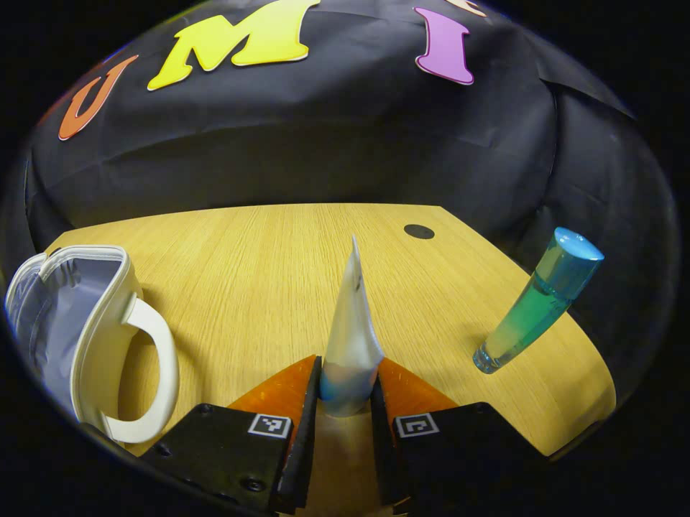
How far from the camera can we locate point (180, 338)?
0.495ft

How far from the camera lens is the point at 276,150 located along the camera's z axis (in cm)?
35.5

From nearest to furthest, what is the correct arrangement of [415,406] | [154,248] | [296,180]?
[415,406], [154,248], [296,180]

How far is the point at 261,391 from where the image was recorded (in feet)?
0.288

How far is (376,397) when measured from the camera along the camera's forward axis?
8.9cm

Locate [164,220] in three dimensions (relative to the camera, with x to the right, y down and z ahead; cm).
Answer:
(-36.3, -8.7, 34.7)

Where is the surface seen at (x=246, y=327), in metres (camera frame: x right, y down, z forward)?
(-0.084, 0.067, 0.173)

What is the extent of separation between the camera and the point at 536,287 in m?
0.101

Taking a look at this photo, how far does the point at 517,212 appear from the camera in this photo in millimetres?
493

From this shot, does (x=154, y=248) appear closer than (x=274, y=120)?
Yes

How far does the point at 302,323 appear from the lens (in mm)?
184

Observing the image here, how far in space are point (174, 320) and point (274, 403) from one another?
0.157 m

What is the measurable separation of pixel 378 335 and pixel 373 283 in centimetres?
7.4

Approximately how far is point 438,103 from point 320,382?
1.709 ft

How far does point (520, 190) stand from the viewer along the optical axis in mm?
451

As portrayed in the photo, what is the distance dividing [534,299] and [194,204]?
1.742 ft

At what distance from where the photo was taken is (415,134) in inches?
14.55

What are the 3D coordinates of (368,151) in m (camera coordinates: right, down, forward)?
(0.043, -0.229, 0.384)

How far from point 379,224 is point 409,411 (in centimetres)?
32.3

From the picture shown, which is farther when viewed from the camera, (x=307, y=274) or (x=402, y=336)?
(x=307, y=274)

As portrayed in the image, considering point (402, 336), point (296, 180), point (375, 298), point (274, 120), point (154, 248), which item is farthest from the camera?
point (296, 180)

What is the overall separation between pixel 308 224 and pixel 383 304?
0.201m

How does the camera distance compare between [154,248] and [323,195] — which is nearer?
[154,248]
